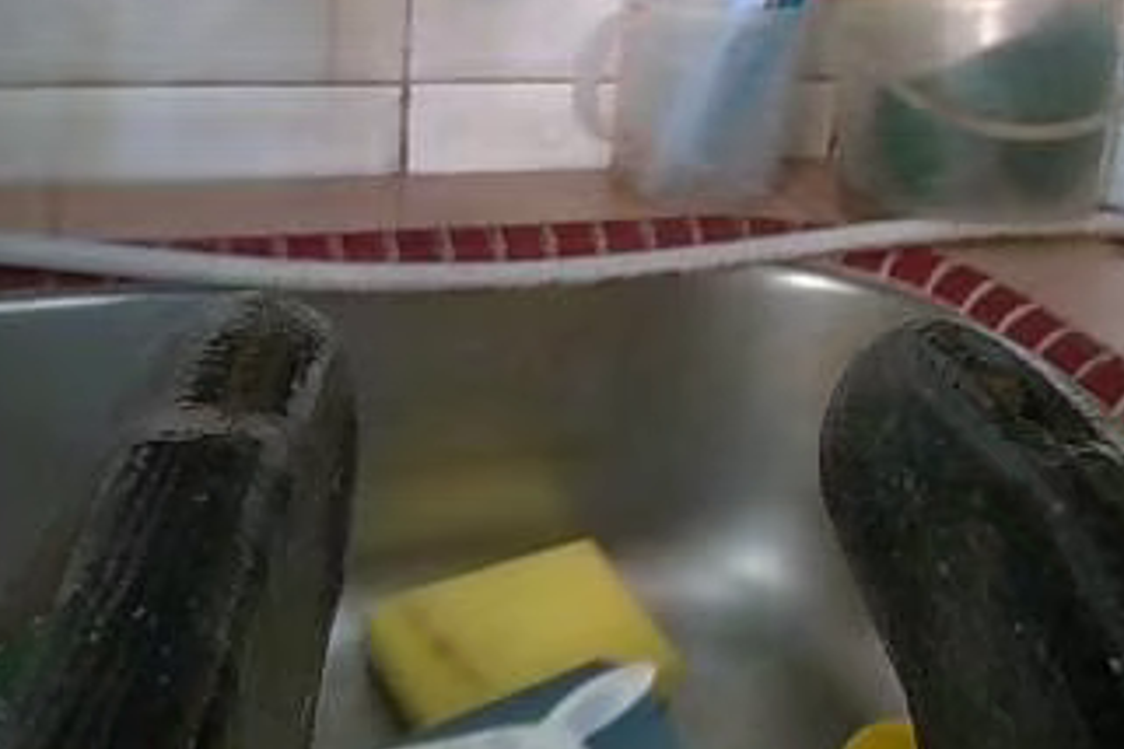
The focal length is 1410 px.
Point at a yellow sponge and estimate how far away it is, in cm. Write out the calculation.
Pixel: (502, 631)
Edge pixels: (369, 656), (649, 613)
Size in pixels = √((649 - 369)² + (656 - 613)²) = 283 px
Actual size ≈ 9.9 cm
Distance = focal length × actual size / size in pixels = 1410 × 9.9 / 283 = 49.3 cm
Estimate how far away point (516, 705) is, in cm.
39.7
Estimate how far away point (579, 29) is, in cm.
55.4
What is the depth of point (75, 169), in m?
0.51
